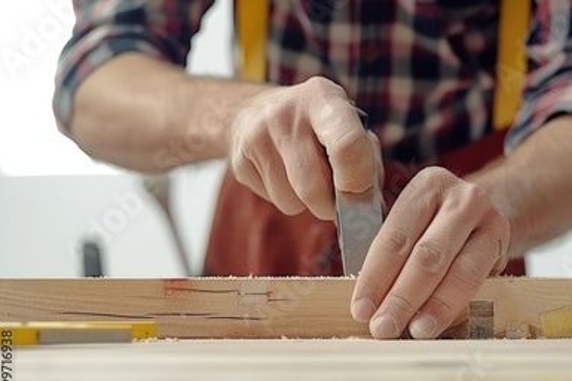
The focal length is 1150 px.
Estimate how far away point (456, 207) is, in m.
0.583
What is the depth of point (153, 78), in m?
0.801
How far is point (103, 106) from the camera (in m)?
0.823
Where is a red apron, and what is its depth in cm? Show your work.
Pixel: (302, 232)
Opposite edges: (207, 253), (501, 152)
Apparent span = √((501 - 207)² + (253 - 152)²) = 311 px
Real span ≈ 23.4 cm
Distance from the camera = focal length · real span / apparent span = 1150 · 23.4 / 311 = 86.5 cm
